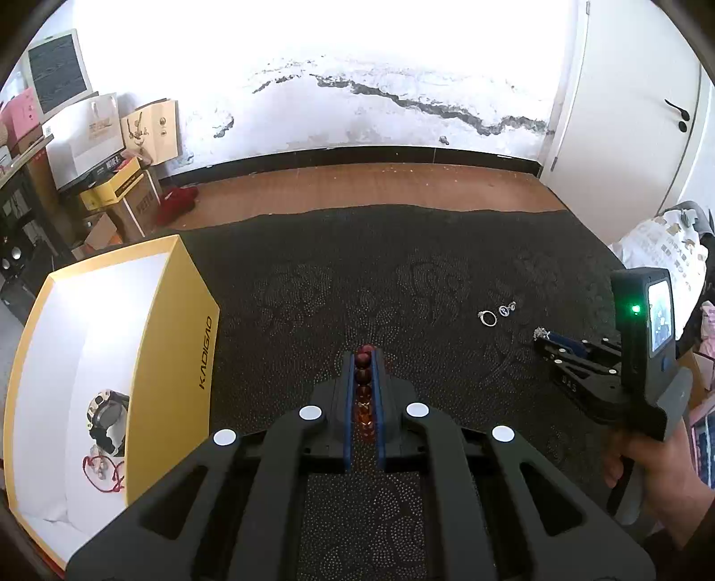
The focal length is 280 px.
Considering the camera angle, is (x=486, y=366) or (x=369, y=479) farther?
(x=486, y=366)

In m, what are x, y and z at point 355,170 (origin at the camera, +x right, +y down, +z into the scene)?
(-0.015, -0.635, 1.371)

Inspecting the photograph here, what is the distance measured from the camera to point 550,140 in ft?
4.119

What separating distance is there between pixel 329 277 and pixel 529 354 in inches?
9.30

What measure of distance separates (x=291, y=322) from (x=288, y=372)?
54 mm

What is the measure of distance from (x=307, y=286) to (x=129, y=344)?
0.641 ft

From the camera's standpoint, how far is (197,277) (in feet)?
0.734

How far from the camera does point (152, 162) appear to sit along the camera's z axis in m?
0.992

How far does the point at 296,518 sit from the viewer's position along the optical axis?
4.5cm

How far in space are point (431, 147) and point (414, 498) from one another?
5.228 ft

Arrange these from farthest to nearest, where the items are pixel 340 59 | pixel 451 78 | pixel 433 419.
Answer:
pixel 451 78, pixel 340 59, pixel 433 419

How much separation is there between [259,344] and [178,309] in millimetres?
92

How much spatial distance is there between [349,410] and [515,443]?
5.3cm

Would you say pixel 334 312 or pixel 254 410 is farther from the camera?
pixel 334 312

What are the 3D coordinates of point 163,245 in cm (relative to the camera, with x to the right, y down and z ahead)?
(-16.9, -3.8, 19.2)

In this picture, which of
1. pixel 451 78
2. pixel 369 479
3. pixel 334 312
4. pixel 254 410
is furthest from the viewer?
pixel 451 78

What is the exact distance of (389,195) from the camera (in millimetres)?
1226

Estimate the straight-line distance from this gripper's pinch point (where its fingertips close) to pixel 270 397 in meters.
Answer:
0.132

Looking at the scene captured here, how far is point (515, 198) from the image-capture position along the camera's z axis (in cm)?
128.8

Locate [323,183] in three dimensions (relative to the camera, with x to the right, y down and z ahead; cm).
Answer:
(-17.5, -52.3, 128.2)

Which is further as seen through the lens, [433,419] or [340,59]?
[340,59]

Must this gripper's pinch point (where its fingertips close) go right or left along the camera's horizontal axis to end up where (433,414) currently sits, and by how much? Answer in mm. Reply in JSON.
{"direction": "right", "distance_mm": 23}

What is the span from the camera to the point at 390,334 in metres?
0.263

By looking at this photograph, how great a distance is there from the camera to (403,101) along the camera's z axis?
3.839ft

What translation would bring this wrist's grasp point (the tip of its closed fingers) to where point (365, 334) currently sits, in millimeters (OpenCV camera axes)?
(7, 8, 132)

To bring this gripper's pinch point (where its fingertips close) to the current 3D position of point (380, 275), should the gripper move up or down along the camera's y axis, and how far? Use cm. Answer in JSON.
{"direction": "up", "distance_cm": 5.0}

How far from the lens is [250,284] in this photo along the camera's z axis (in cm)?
30.0
